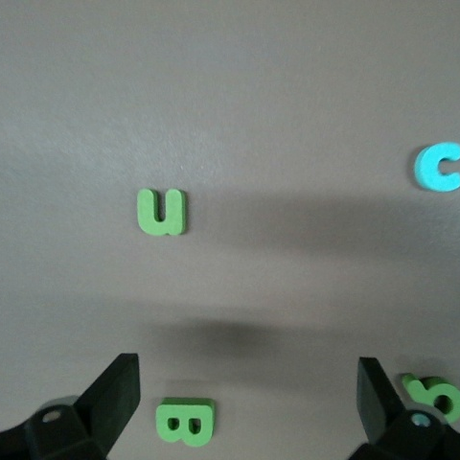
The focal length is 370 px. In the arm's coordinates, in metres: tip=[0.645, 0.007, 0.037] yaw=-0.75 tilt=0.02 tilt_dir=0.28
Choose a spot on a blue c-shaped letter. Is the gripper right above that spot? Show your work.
Blue c-shaped letter: at (429, 177)
Spot straight below the gripper: (253, 340)
Gap right in the picture ≈ 0.093 m
Gap up in the picture ≈ 0.088 m
Picture right, in the arm's axes = (cos(yaw), sin(yaw)) = (cos(-0.75), sin(-0.75)) = (0.732, -0.682)
Picture up, in the arm's axes = (-sin(yaw), cos(yaw)) = (0.682, 0.732)
Move = gap right * picture right + gap up * picture up = 0.093 * (0.732, -0.682) + 0.088 * (0.682, 0.732) = (0.128, 0.001) m
Target = tip + move = (0.645, 0.007) + (0.128, 0.001) = (0.773, 0.008) m
Length of the move = sqrt(0.128^2 + 0.001^2) = 0.128 m
Lined up (within 0.02 m)? 0.128 >= 0.02, so no
